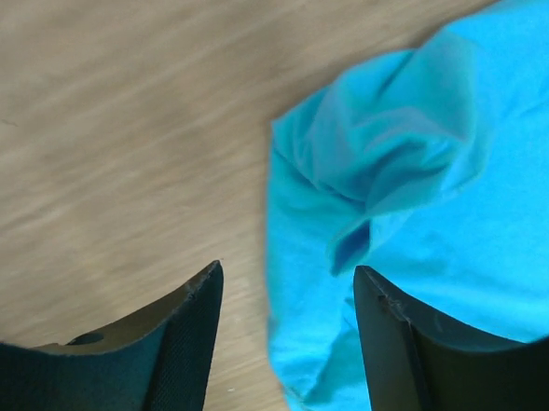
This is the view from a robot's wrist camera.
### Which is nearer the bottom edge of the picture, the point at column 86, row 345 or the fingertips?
the point at column 86, row 345

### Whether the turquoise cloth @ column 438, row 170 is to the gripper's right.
yes

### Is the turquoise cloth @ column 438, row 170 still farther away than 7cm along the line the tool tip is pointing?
no

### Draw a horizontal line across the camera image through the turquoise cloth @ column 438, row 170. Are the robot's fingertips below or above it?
below

